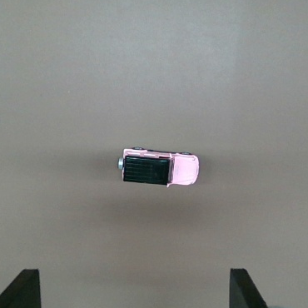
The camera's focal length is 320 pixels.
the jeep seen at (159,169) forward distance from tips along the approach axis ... 11.8 inches
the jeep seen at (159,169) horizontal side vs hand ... Right
